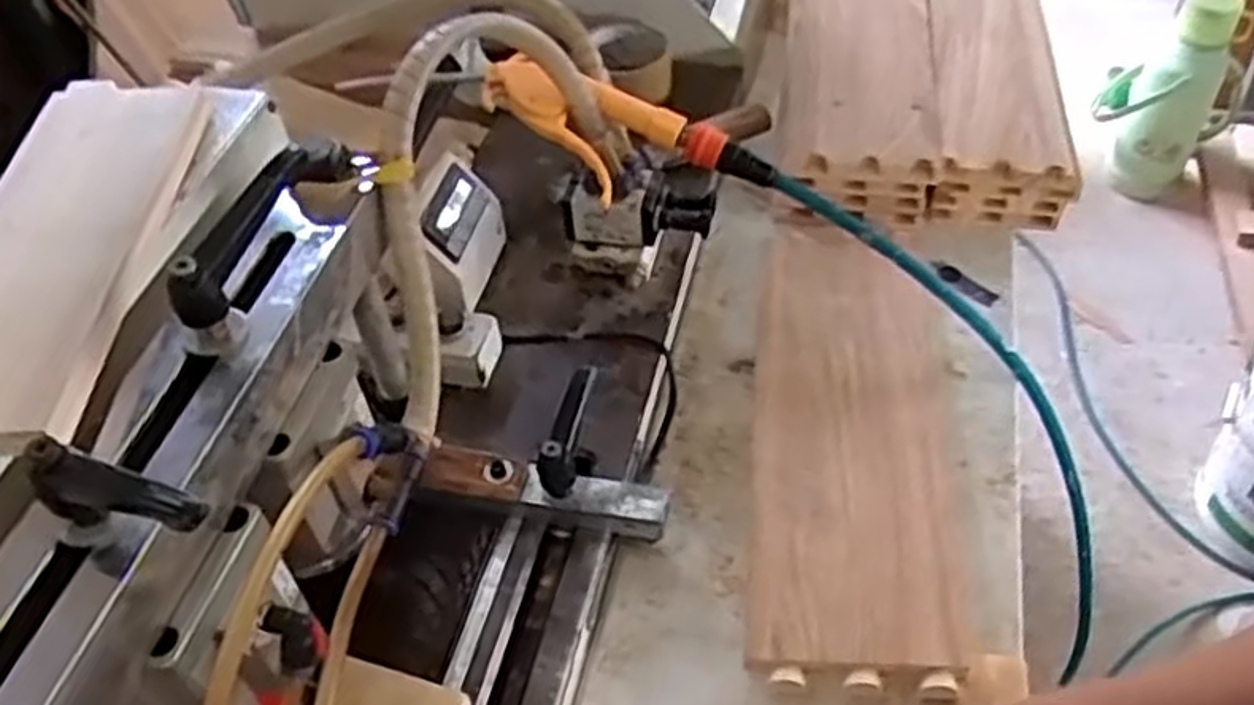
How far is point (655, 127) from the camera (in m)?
0.633
